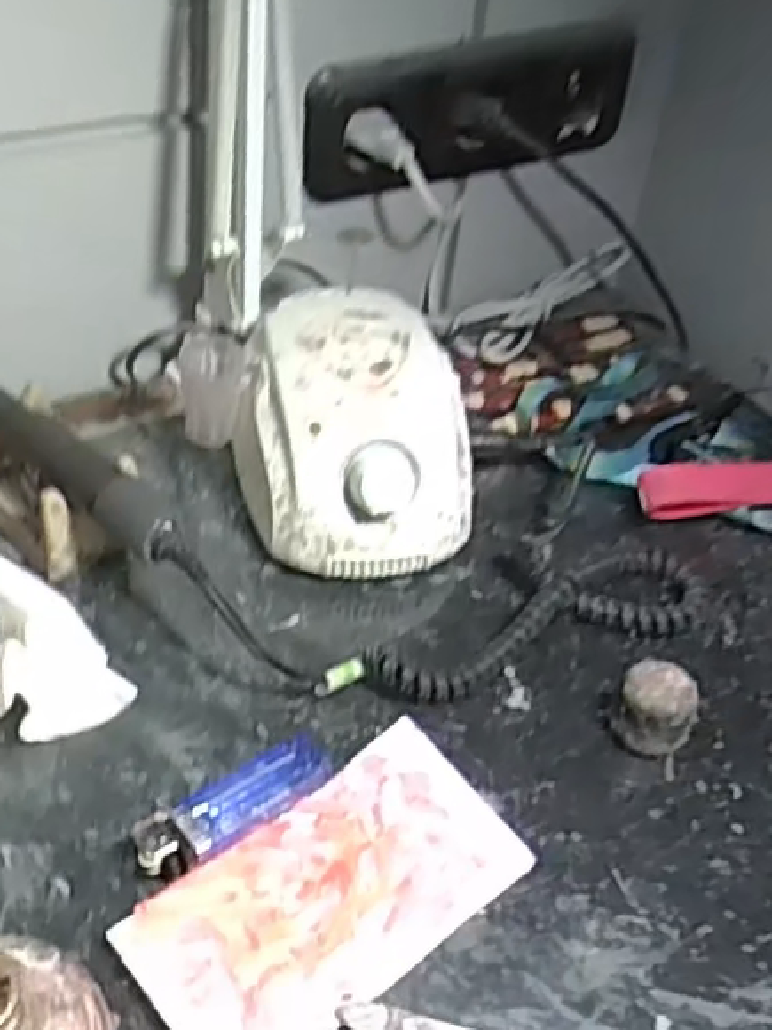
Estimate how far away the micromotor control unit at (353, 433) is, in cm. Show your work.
Endpoints: (351, 286), (351, 579)
Real size: about 14.5 cm
Size in the image = 579 - 286 = 293 px
Focal length: about 1090 px
Distance = focal length * real size / size in the image = 1090 * 14.5 / 293 = 53.9 cm
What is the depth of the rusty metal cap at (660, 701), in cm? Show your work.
Endpoints: (654, 657), (654, 757)
Real size: about 4.1 cm
Size in the image = 757 - 657 = 100 px
Distance = focal length * real size / size in the image = 1090 * 4.1 / 100 = 44.7 cm
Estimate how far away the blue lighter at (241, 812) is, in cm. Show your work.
Endpoints: (136, 864), (328, 755)
Real size: about 8.5 cm
Size in the image = sqrt((328 - 136)^2 + (864 - 755)^2) = 221 px
Distance = focal length * real size / size in the image = 1090 * 8.5 / 221 = 41.9 cm
